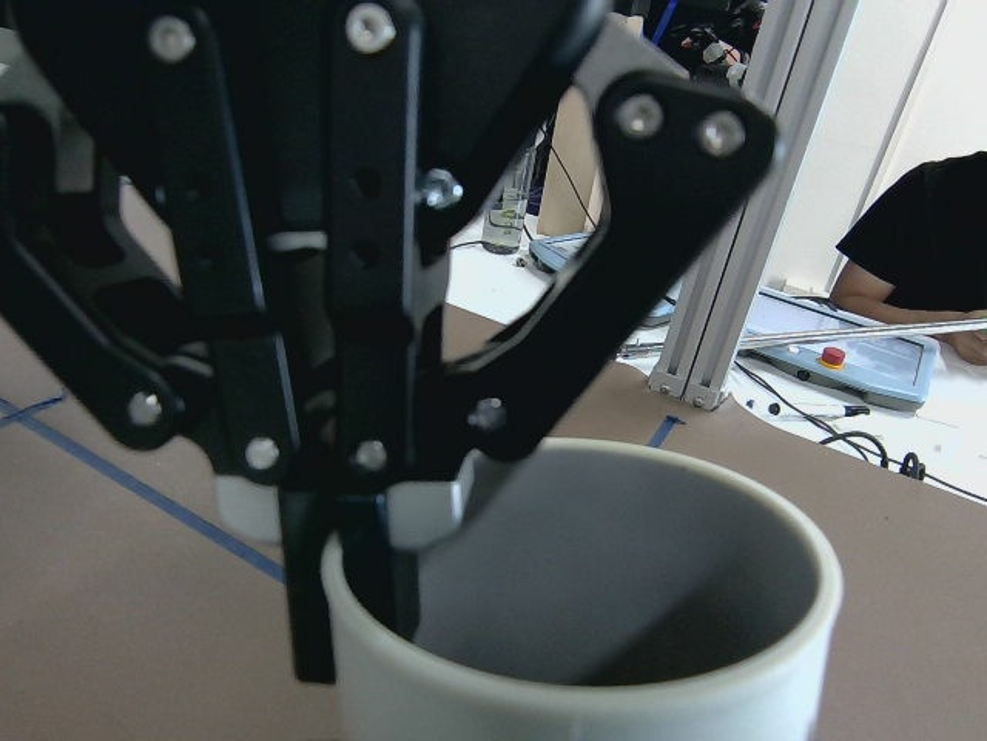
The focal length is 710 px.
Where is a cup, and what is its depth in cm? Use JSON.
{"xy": [622, 593], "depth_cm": 16.5}
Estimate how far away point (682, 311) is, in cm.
63.6
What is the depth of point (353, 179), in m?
0.10
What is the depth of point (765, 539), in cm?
13.9
